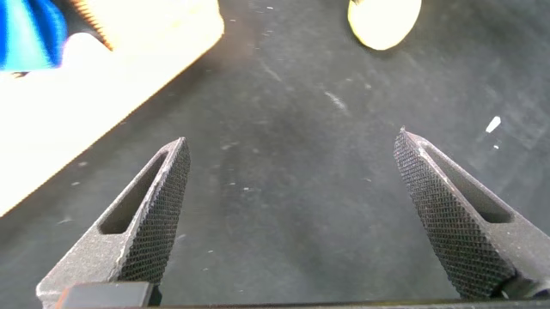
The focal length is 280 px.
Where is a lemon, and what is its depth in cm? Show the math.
Position in the image: (384, 21)
Endpoints: (349, 25), (413, 25)
Apparent size = 413 − 349 = 64 px
Actual size ≈ 6.0 cm
Depth = focal length × actual size ÷ apparent size = 280 × 6.0 ÷ 64 = 26.2 cm
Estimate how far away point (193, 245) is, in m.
0.224
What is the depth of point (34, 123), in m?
0.191
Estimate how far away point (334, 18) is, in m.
0.298
